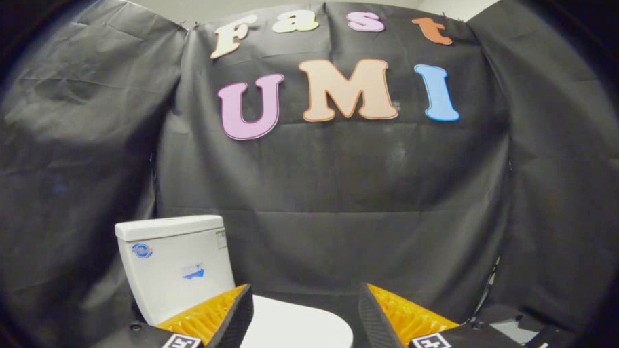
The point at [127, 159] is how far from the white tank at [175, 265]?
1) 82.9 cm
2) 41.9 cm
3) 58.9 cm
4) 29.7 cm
3) 58.9 cm

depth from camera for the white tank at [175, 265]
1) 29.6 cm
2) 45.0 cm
2) 45.0 cm

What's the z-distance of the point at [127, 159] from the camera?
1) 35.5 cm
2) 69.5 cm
2) 69.5 cm

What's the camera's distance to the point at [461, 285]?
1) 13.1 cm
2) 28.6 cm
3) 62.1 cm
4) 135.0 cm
3) 62.1 cm

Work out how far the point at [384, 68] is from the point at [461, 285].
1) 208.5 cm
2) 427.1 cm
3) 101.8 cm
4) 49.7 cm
3) 101.8 cm

